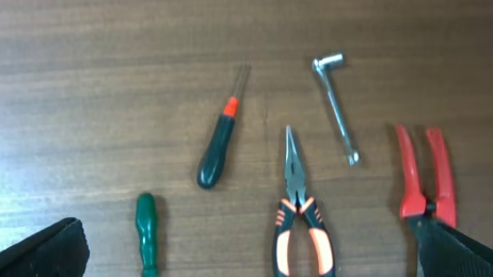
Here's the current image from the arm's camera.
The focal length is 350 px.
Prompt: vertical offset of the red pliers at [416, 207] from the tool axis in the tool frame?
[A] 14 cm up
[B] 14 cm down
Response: B

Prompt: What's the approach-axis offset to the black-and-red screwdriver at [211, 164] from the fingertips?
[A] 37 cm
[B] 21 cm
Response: B

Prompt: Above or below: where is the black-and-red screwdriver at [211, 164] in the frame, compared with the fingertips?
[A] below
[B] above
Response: B

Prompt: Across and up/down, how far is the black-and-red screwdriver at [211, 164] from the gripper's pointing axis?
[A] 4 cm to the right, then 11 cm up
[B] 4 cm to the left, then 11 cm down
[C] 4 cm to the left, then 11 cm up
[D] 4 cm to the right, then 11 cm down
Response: B

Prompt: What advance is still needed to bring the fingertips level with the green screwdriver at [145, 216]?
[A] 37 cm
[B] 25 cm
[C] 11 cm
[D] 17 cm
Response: D

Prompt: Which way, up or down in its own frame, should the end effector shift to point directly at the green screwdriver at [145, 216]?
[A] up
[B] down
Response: B

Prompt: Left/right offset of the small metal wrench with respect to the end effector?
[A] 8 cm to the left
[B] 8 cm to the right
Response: B

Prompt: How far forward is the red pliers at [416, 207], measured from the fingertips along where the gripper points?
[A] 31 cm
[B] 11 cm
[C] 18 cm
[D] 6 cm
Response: C

